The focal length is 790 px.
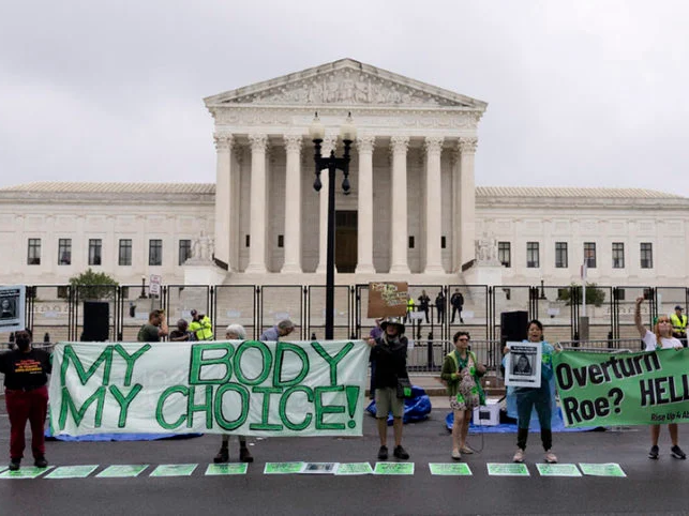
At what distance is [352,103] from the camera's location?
5643cm

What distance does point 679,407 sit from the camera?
11.9 metres

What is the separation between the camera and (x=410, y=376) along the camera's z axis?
79.0ft

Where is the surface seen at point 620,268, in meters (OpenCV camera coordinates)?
(24.17, 0.89, 68.60)

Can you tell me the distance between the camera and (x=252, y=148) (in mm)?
56017

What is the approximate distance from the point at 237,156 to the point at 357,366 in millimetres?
48939

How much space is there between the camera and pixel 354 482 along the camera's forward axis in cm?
1020

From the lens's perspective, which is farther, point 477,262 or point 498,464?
point 477,262

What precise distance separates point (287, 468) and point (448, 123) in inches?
1889

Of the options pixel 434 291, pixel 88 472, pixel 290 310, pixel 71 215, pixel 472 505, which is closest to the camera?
pixel 472 505

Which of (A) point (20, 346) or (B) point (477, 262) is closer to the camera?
(A) point (20, 346)

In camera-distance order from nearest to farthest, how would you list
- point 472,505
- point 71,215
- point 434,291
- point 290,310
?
point 472,505 < point 290,310 < point 434,291 < point 71,215

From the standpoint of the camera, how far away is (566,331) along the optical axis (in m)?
36.5

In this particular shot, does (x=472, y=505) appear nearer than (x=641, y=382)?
Yes

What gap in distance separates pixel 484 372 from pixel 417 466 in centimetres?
176

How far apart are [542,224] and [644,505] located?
203 ft

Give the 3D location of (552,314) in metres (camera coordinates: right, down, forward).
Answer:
(7.95, 2.15, 30.02)

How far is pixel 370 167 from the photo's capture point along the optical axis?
56.3 m

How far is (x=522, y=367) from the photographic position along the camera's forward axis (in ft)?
38.0

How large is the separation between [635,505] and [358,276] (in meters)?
44.9

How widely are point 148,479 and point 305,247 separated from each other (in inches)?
2043

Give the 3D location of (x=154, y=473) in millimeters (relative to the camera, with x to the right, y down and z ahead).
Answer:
(-2595, 2955, 10812)

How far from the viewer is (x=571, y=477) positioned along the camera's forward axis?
10403 mm
